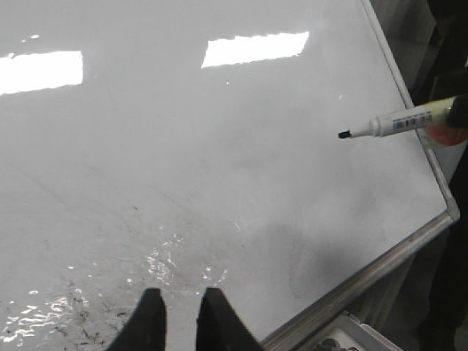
(1) How far must the jaws travel forward to reach the level of the whiteboard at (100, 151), in m?
Solution: About 0.182 meters.
(2) Is the whiteboard left or right of the gripper, and by how much, in m?
Solution: Left by 0.053 meters.
